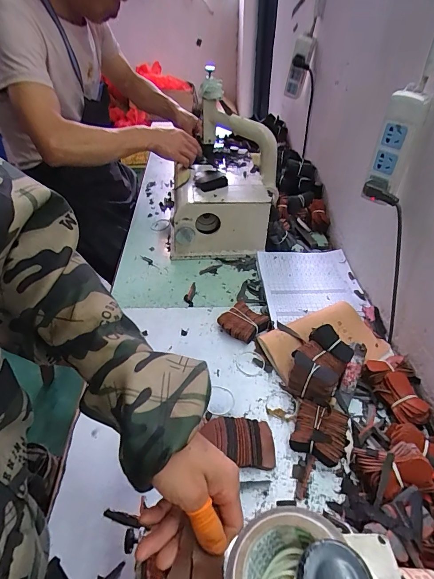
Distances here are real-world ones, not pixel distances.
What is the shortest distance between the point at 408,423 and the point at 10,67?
0.919 meters

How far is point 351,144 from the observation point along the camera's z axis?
1.080 metres

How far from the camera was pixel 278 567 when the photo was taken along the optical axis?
145 millimetres

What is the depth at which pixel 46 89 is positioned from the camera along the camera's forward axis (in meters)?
0.692

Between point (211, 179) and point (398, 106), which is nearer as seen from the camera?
point (398, 106)

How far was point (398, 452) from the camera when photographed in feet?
1.465

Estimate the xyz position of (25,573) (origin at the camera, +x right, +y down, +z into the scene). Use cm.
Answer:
(-17.5, 25.9, 32.1)

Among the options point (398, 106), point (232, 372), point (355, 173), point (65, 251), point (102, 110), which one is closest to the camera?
point (65, 251)

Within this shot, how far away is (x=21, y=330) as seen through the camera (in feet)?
1.180

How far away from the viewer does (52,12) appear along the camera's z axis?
72.2 centimetres

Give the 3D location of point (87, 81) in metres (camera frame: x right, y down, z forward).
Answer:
(-0.315, -0.507, 0.857)

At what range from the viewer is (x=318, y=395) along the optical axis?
0.529 metres

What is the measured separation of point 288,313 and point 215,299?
156mm

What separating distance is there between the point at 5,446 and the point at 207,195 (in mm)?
629

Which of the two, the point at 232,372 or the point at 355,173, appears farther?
the point at 355,173

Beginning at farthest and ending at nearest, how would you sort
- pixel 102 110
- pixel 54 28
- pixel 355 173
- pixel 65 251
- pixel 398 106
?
pixel 355 173, pixel 102 110, pixel 54 28, pixel 398 106, pixel 65 251

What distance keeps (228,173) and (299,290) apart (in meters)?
0.346

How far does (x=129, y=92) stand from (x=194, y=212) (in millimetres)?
501

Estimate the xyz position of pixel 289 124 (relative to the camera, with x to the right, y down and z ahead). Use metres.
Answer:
(0.297, -0.675, 1.440)

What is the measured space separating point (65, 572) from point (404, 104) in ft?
2.383

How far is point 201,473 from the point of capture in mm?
273

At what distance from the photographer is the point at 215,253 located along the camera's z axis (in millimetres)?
851
